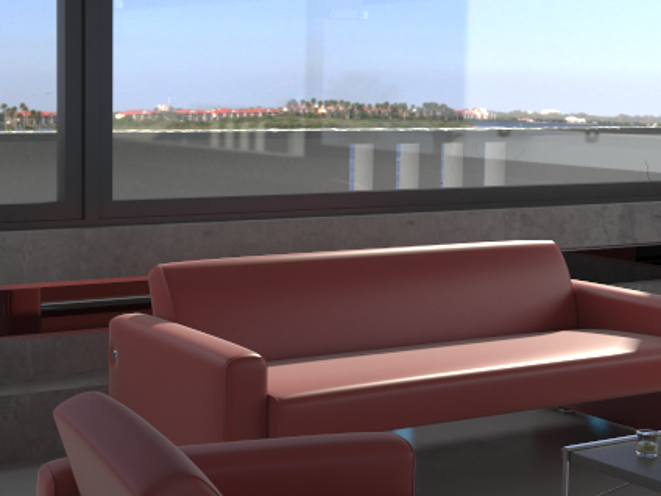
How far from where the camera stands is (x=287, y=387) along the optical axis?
518 cm

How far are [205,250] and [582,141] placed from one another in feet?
8.72

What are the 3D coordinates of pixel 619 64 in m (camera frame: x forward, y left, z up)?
(8.32, -1.72, 1.10)

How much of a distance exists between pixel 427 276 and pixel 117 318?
1.51 metres

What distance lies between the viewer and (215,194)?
689 cm

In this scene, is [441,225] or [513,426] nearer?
[513,426]

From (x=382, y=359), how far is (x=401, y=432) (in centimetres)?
96

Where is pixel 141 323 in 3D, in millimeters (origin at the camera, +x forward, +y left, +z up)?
(5615, 773, -308)

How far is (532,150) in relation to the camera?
801 centimetres

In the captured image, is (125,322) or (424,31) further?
(424,31)

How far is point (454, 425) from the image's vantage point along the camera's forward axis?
6.81m

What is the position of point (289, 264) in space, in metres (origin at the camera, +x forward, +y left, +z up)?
(6.10, 0.18, -0.07)

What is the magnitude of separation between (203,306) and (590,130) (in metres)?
3.35

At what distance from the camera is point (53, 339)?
633 cm

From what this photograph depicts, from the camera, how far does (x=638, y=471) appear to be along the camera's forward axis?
178 inches

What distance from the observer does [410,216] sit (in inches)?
291

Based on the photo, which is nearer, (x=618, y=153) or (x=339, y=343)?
(x=339, y=343)

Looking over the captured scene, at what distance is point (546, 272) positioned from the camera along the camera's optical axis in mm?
6856

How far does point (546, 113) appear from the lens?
8047mm

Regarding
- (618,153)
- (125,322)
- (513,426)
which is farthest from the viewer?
(618,153)

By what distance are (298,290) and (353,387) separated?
35.9 inches

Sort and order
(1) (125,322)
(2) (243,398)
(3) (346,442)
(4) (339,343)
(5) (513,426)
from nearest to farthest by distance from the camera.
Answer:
(3) (346,442) → (2) (243,398) → (1) (125,322) → (4) (339,343) → (5) (513,426)

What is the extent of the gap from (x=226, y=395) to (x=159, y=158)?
2.01 m
